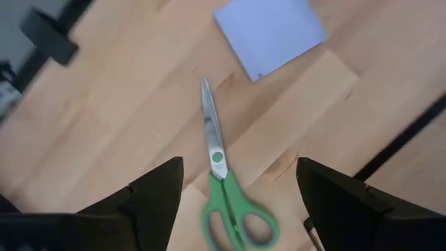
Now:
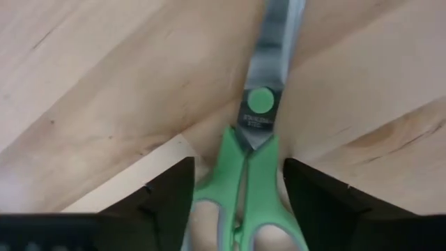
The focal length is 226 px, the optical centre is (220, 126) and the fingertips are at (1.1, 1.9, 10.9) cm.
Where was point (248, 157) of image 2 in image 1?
[222, 181]
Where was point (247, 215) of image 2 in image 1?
[234, 213]
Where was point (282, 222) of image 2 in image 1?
[254, 210]
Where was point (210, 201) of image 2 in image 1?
[215, 211]
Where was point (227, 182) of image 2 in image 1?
[217, 198]
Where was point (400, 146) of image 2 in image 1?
[286, 169]
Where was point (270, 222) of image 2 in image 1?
[247, 211]
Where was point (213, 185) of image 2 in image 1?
[212, 201]
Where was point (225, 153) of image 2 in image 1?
[211, 186]
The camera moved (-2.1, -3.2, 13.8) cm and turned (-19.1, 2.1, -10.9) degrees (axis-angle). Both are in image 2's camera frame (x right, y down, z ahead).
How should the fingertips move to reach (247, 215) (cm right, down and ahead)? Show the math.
Match in image 1: (234, 213)
Lens distortion: small
Without the rotation = (234, 213) rotated by (19.1, -2.1, 10.9) degrees = (216, 134)
Shift in y = 134 - 215 = -81 px
Pixels from centre = 134 - 126 = 8 px
Depth = (focal length * move down - pixels from centre * move ahead) / shift = (226 * (-3.2) - 8 * 13.8) / (-81) = (-723.2 - 110.4) / (-81) = -833.6 / (-81) = 10.3 cm
Right of the camera = (x - centre x) * depth / focal length = (247 - 220) * 10.3 / 226 = 1.2 cm
Down from the camera = (y - centre y) * depth / focal length = (215 - 126) * 10.3 / 226 = 4.1 cm
From the fingertips = (right, down, depth) - fingertips = (1.2, 4.1, 10.3) - (1.1, 1.9, 10.9) = (0.1, 2.2, -0.6) cm
Is that point where the fingertips would close? no
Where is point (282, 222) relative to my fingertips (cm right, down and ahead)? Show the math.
Match in image 1: (254, 210)
Lens distortion: small
Without the rotation = (254, 210) rotated by (19.1, -2.1, 10.9) degrees = (235, 135)
Shift in y = 135 - 222 = -87 px
Pixels from centre = 135 - 126 = 9 px
Depth = (focal length * move down - pixels from centre * move ahead) / shift = (226 * (-3.2) - 9 * 13.8) / (-87) = (-723.2 - 124.2) / (-87) = -847.4 / (-87) = 9.7 cm
Right of the camera = (x - centre x) * depth / focal length = (282 - 220) * 9.7 / 226 = 2.7 cm
Down from the camera = (y - centre y) * depth / focal length = (222 - 126) * 9.7 / 226 = 4.1 cm
From the fingertips = (right, down, depth) - fingertips = (2.7, 4.1, 9.7) - (1.1, 1.9, 10.9) = (1.6, 2.2, -1.2) cm
Is that point where the fingertips would close? maybe
